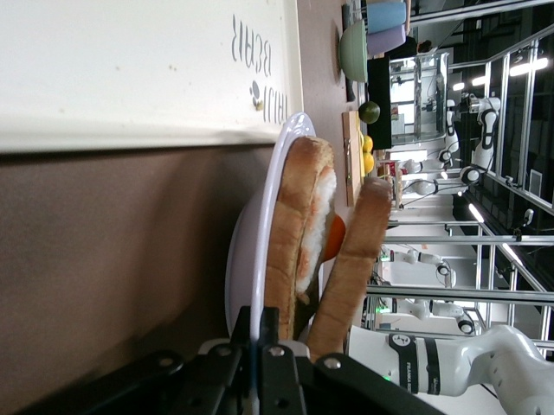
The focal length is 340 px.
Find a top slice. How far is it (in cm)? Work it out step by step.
Location: (353, 264)
Edges: (333, 265), (369, 278)
Size in pixels = sqrt((369 - 333)**2 + (278 - 265)**2) = 38 px
Actual size ~ 2.1 cm
Distance from the camera = focal length * actual size / size in pixels = 340 * 2.1 / 38 = 18.8 cm
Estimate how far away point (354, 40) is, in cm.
73.2
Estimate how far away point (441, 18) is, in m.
1.588
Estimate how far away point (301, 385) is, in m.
0.107
